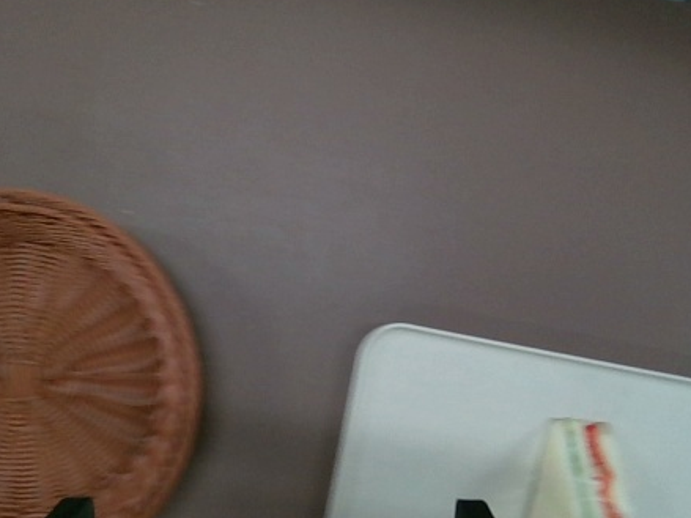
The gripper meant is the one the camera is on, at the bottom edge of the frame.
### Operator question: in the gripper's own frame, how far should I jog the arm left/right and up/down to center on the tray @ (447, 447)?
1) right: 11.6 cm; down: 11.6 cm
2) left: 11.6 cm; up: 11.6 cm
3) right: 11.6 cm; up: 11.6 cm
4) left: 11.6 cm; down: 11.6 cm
1) right: 11.6 cm; down: 11.6 cm

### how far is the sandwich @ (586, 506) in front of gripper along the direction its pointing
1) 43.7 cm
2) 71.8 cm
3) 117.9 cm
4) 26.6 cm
4) 26.6 cm

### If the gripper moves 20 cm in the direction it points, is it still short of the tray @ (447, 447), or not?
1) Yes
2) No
1) Yes

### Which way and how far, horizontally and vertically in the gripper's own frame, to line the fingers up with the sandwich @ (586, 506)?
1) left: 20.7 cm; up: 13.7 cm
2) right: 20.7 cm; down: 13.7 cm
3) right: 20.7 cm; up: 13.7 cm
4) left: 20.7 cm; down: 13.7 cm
2) right: 20.7 cm; down: 13.7 cm

